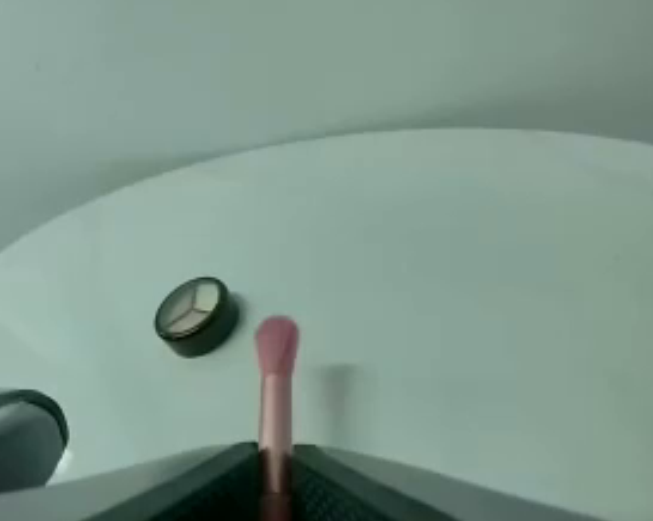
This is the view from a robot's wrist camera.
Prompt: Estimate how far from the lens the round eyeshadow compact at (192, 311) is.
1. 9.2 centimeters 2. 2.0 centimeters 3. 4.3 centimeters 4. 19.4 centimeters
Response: 4.

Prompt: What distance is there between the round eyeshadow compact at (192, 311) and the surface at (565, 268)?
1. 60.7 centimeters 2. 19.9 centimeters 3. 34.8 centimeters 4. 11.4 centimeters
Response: 2.

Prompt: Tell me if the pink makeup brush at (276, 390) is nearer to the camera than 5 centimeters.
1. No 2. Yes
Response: 1.

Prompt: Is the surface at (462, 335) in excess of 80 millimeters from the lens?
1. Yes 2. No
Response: 1.

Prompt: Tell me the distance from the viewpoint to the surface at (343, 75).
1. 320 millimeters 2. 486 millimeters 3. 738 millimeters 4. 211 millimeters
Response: 1.

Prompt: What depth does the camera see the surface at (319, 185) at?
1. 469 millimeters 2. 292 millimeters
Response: 2.

